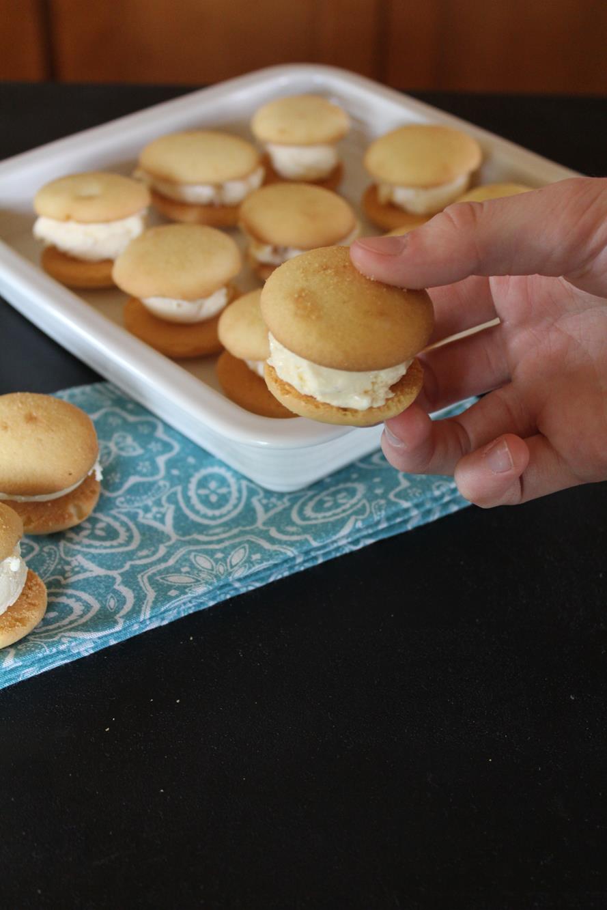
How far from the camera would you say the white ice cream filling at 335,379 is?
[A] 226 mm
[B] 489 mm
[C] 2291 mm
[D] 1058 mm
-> [B]
